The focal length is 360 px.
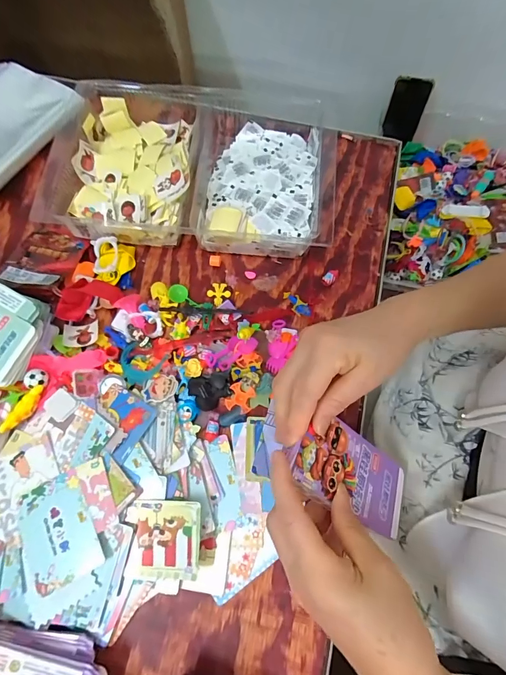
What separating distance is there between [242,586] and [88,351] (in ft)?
0.905

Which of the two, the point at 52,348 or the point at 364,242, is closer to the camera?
the point at 52,348

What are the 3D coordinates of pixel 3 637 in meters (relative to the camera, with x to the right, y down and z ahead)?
(-0.205, 0.247, 0.299)

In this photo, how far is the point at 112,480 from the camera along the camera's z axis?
1.107 ft

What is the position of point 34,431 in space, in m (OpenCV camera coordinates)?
(-0.218, 0.094, 0.364)

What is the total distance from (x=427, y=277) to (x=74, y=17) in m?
0.870

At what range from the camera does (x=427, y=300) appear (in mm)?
321

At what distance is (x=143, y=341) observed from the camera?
0.396 m

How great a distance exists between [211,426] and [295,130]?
39.3cm

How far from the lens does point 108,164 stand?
446mm

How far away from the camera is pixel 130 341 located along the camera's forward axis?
0.396 meters

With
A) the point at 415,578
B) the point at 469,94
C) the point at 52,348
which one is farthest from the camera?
the point at 469,94

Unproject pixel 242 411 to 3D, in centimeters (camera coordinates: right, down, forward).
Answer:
(-1.1, 7.6, 37.4)

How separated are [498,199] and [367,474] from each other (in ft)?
2.039

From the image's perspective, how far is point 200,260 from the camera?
17.16 inches

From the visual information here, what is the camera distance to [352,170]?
0.482 m

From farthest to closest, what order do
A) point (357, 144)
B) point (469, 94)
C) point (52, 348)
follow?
1. point (469, 94)
2. point (357, 144)
3. point (52, 348)

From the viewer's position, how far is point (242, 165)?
46.8 centimetres

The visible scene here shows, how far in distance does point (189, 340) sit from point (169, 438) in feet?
0.337

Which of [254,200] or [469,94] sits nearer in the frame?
[254,200]

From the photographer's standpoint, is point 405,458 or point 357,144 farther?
point 357,144

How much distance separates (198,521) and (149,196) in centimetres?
34.9

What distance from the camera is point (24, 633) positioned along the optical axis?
0.306m
